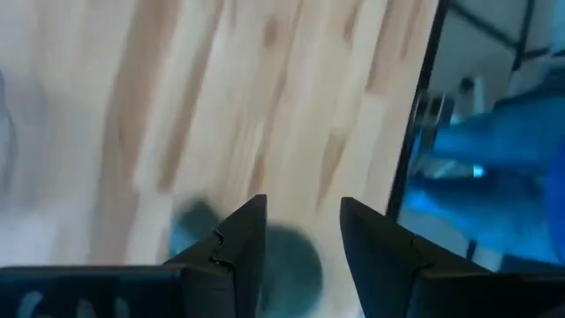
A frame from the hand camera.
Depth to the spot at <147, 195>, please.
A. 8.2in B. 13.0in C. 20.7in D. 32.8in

B. 13.0in

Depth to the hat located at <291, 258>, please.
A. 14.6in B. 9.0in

A. 14.6in

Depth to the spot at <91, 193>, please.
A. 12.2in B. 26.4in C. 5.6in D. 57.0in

A. 12.2in

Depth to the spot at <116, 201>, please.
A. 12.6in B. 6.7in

A. 12.6in

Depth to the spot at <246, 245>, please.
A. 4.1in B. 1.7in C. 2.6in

C. 2.6in

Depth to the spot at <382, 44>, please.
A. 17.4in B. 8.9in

A. 17.4in

